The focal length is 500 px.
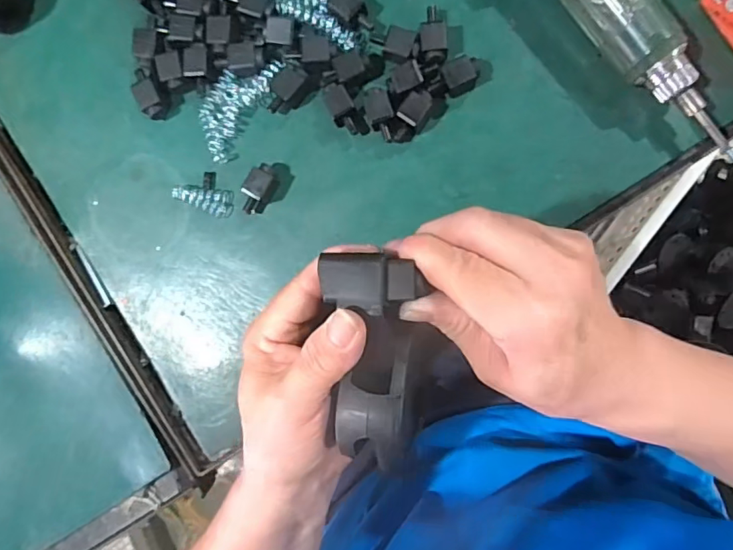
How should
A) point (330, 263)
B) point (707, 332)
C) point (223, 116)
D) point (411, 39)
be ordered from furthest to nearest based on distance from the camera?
point (707, 332), point (223, 116), point (411, 39), point (330, 263)

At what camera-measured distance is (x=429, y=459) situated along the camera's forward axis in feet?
1.359

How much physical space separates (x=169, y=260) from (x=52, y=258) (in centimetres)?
9.5

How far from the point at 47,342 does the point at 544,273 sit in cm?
39.6

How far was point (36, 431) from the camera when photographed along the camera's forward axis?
16.92 inches

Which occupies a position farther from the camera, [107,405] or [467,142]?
[107,405]

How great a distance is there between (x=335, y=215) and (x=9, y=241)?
27.2 centimetres

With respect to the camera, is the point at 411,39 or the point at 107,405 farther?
the point at 107,405

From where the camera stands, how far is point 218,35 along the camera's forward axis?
1.242ft

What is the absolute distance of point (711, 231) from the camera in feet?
2.924

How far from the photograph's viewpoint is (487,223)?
0.217 meters

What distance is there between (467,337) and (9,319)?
0.387m

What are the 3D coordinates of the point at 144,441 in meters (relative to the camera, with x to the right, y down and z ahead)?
(-0.173, 0.130, 0.400)

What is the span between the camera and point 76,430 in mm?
420

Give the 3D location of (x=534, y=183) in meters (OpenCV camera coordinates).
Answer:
(0.119, -0.065, 0.349)

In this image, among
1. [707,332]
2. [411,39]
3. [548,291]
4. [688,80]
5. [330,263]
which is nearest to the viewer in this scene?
[548,291]

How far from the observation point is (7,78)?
0.425 meters

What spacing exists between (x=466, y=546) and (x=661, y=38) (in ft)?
1.105

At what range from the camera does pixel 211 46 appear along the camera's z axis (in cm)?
37.8

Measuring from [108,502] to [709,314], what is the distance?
87.1 cm

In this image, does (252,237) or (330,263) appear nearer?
(330,263)

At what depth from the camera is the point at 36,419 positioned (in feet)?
1.406

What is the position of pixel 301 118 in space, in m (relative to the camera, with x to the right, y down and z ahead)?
(-0.049, -0.119, 0.384)
